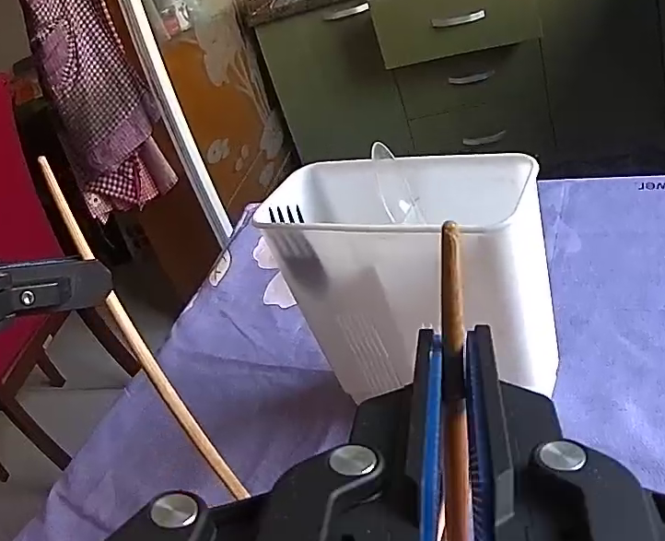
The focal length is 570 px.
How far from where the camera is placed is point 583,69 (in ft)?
5.080

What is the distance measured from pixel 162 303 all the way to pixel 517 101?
1398 millimetres

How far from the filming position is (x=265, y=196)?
1717mm

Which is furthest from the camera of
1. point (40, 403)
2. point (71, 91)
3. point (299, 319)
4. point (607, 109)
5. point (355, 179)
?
point (40, 403)

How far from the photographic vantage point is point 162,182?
1.429 m

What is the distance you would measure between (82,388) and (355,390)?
5.433ft

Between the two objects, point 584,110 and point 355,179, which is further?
point 584,110

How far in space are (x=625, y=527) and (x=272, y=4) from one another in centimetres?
187.1

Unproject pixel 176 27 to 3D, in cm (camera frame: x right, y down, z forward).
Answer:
(-42.2, -60.1, 132.4)

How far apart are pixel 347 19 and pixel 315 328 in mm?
1478

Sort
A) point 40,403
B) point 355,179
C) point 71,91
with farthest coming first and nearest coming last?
point 40,403, point 71,91, point 355,179

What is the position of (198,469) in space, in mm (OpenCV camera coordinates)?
(-99, 141, 381)

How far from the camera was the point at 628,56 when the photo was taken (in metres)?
1.486

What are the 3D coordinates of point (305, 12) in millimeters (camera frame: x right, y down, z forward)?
(-106, -774, 1605)

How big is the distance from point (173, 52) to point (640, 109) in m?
1.427

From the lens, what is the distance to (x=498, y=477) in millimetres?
77

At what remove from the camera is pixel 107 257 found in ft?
7.893

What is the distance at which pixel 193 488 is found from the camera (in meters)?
0.369

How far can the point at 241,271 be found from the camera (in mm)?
572

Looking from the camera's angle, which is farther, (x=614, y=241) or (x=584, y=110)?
(x=584, y=110)

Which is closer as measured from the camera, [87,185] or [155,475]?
[155,475]

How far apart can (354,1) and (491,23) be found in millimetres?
419

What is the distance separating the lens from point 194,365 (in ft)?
1.564
